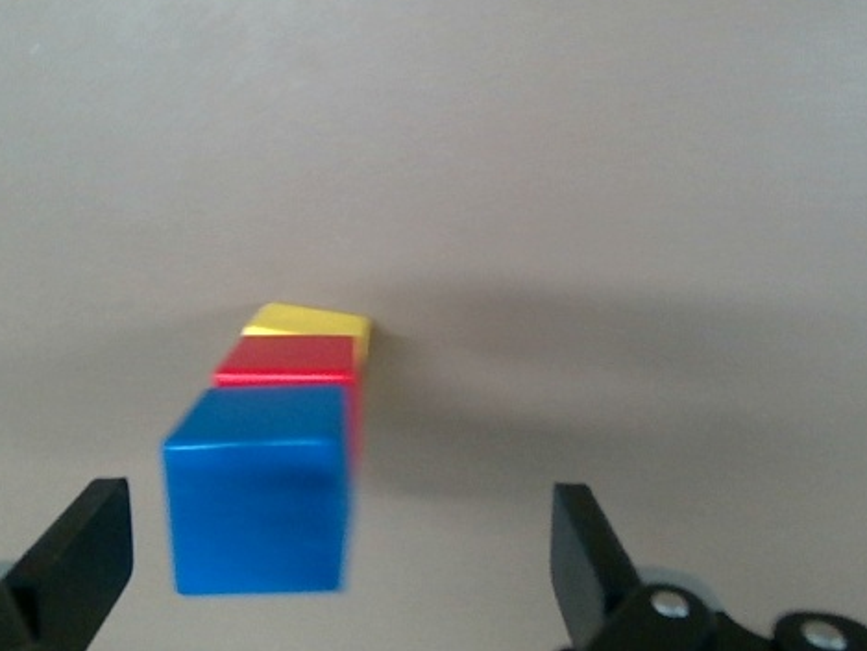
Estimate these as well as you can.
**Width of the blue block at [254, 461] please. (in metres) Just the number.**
0.051

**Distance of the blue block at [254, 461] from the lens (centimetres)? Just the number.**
20.1

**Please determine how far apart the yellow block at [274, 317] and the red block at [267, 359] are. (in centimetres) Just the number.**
5.9

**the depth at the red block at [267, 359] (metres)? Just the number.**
0.261

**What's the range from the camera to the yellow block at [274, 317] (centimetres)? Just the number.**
31.9

